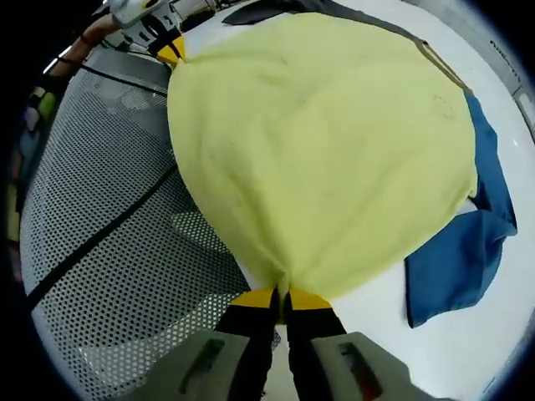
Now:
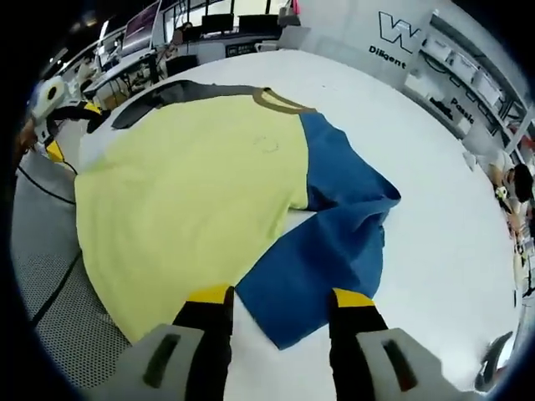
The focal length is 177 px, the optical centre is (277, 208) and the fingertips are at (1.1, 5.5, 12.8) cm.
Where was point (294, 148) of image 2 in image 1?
[466, 126]
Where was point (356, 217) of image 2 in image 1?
[497, 230]
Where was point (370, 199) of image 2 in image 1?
[505, 218]
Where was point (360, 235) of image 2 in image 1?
[495, 248]
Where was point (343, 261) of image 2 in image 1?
[482, 266]
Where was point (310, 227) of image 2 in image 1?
[474, 222]
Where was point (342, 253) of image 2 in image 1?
[483, 258]
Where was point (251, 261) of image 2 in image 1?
[431, 232]
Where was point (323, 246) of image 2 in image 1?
[477, 245]
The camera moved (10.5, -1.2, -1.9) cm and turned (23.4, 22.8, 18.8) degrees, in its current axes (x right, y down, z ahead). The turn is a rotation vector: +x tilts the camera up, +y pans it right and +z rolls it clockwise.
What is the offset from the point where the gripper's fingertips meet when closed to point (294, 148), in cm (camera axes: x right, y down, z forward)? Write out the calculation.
Match in image 1: (466, 126)
Lens distortion: too large to triangulate
Estimated depth ≈ 22.7 cm
Right of the camera ≈ 2.3 cm
Down from the camera ≈ -8.1 cm
From the fingertips = (right, down, depth) - fingertips = (2.3, -8.1, 22.7) - (1.1, 5.5, 12.8) = (1.2, -13.6, 9.9) cm
Would the fingertips close on that exact spot? no
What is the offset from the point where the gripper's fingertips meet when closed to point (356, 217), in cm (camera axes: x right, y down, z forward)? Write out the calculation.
Match in image 1: (497, 230)
Lens distortion: too large to triangulate
Estimated depth ≈ 15.4 cm
Right of the camera ≈ 7.4 cm
Down from the camera ≈ 0.9 cm
From the fingertips = (right, down, depth) - fingertips = (7.4, 0.9, 15.4) - (1.1, 5.5, 12.8) = (6.3, -4.6, 2.6) cm
Would the fingertips close on that exact spot? no
